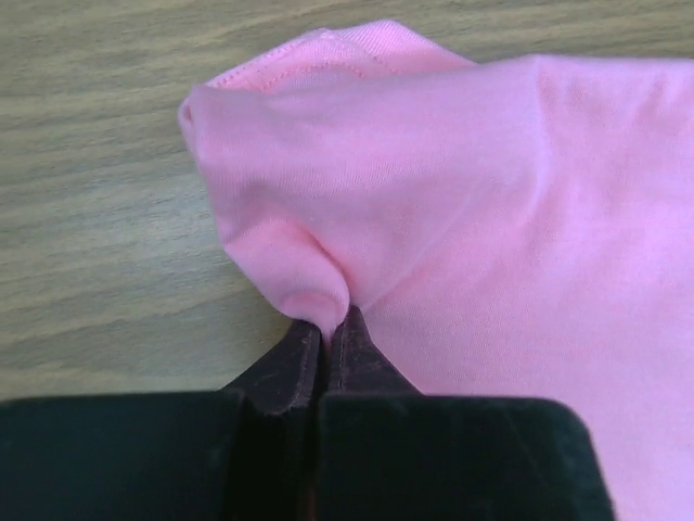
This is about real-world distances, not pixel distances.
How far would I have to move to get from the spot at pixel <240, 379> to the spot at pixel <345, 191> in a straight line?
7.0 cm
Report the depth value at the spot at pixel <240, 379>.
8.3 cm
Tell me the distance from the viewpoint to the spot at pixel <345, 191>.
13.2 cm
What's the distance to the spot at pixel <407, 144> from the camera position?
13.3 cm
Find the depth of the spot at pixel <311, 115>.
13.0 cm
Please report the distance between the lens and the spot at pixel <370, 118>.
13.1 cm
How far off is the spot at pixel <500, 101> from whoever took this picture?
13.5 cm
